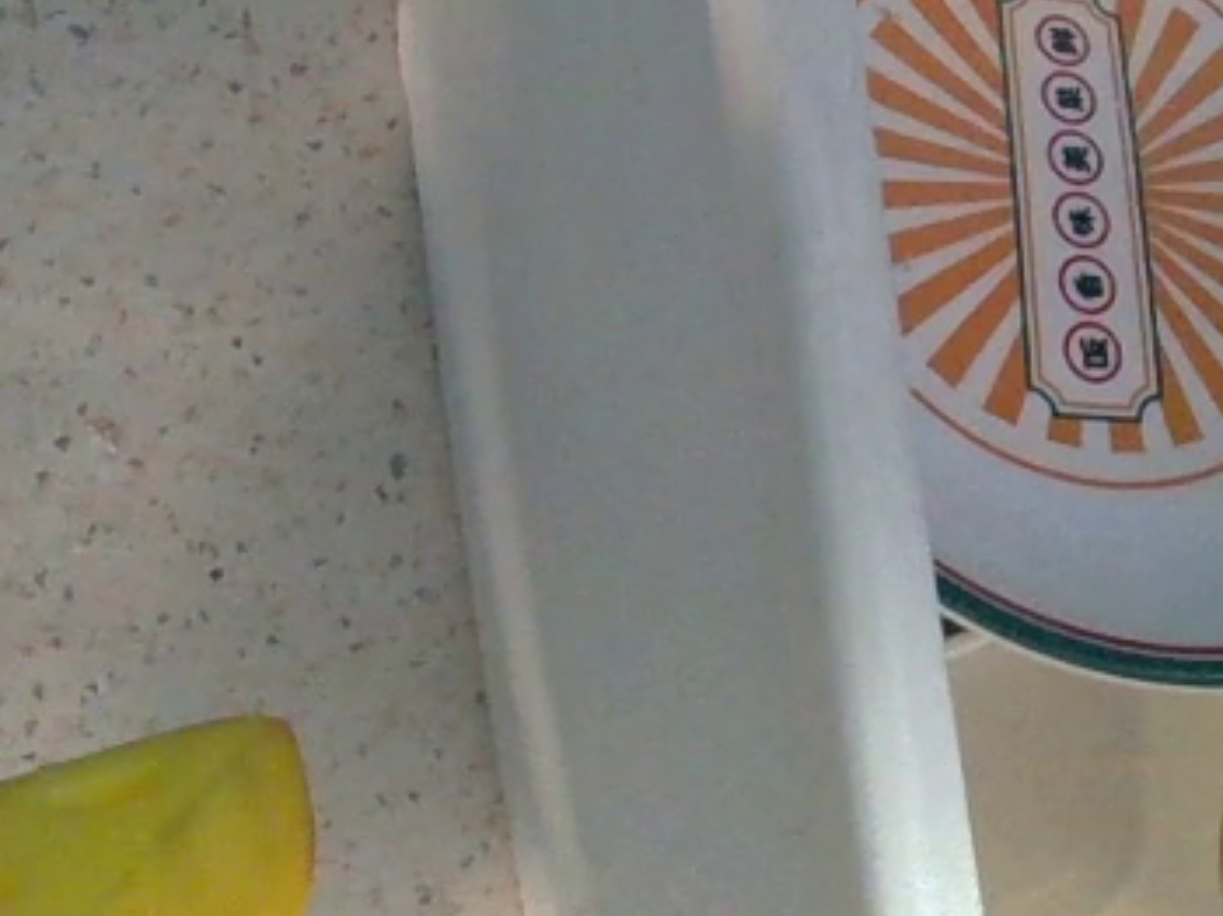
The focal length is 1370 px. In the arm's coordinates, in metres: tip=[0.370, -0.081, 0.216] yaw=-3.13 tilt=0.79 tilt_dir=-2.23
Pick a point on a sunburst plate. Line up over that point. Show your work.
Sunburst plate: at (1165, 218)
Where the gripper would land: (216, 584)
Gap right in the picture ≈ 0.150 m
Gap up in the picture ≈ 0.070 m
Picture right, in the arm's axes = (cos(yaw), sin(yaw)) = (cos(-3.13), sin(-3.13)) = (-1.000, -0.012)
Picture up, in the arm's axes = (-sin(yaw), cos(yaw)) = (0.012, -1.000)
Move = gap right × picture right + gap up × picture up = 0.150 × (-1.000, -0.012) + 0.070 × (0.012, -1.000) = (-0.149, -0.072) m
Goal = tip + move = (0.370, -0.081) + (-0.149, -0.072) = (0.221, -0.153) m
Distance to move = √((-0.149)² + (-0.072)²) = 0.165 m
Lined up before moving (within 0.02 m)? 0.165 ≥ 0.02, so no
